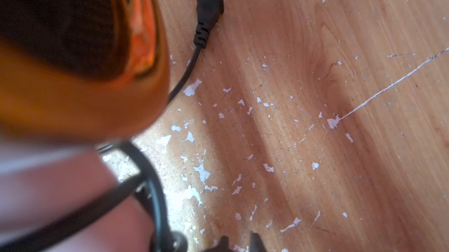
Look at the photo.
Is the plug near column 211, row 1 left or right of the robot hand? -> Left.
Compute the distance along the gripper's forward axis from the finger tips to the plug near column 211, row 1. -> Around 13.9 centimeters.
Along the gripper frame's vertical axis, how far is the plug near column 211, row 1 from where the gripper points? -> Up by 12.3 centimeters.
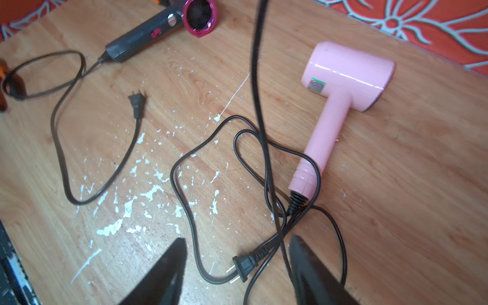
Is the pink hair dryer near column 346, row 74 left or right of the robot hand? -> Right.
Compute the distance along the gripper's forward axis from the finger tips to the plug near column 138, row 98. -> Around 26.1 centimeters.
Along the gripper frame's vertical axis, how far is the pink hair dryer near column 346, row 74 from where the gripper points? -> Up by 6.6 centimeters.
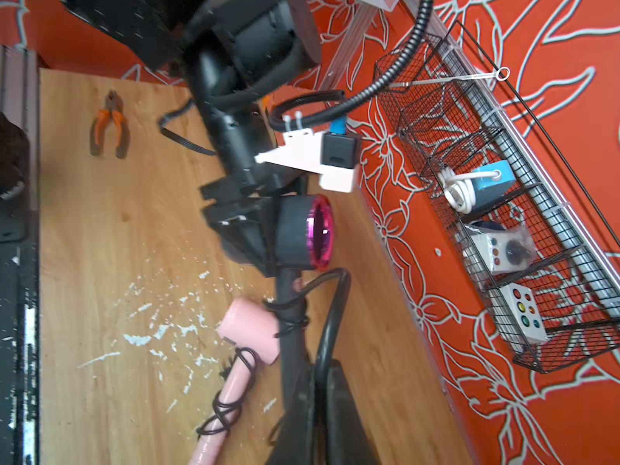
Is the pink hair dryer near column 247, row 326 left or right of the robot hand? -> Left.
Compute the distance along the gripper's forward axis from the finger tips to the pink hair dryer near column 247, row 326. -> Around 26.0 centimeters.
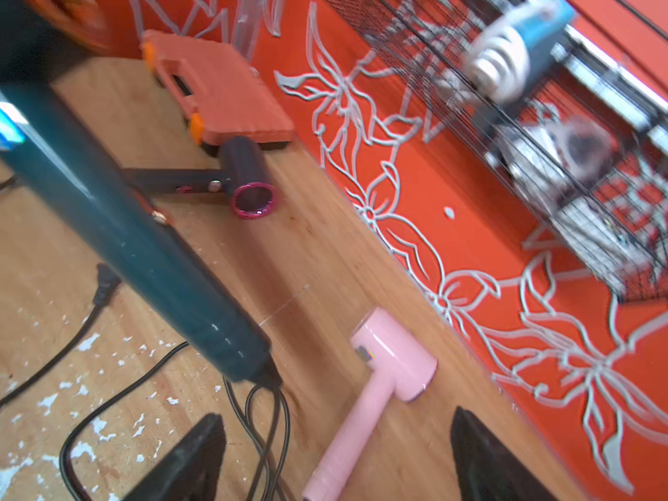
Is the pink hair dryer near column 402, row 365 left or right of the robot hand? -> Right.
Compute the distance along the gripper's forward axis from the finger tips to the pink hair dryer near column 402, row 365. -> Around 23.4 centimeters.
